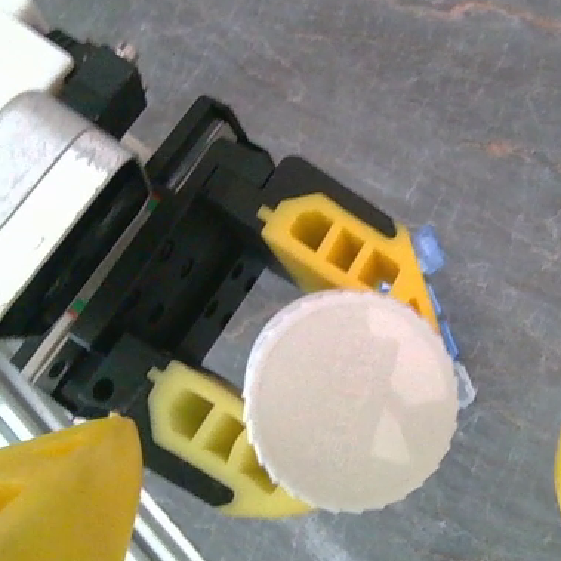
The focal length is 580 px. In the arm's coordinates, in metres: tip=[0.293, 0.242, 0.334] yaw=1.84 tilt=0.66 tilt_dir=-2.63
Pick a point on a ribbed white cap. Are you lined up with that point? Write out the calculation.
Ribbed white cap: pixel (351, 398)
Going straight down, the gripper lands at: (360, 433)
Offset right in the image ~ -0.002 m
Offset up in the image ~ 0.006 m
Image right, in the arm's axes = (cos(yaw), sin(yaw)) = (cos(1.84), sin(1.84)) = (-0.266, 0.964)
Image up, in the arm's axes = (-sin(yaw), cos(yaw)) = (-0.964, -0.266)
Move = offset right * image right + offset up * image up = -0.002 * (-0.266, 0.964) + 0.006 * (-0.964, -0.266) = (-0.005, -0.004) m
New position = tip + move = (0.293, 0.242) + (-0.005, -0.004) = (0.288, 0.238) m
Distance to move = sqrt((-0.005)**2 + (-0.004)**2) = 0.006 m
Lined up (within 0.02 m)? 0.006 < 0.02, so yes
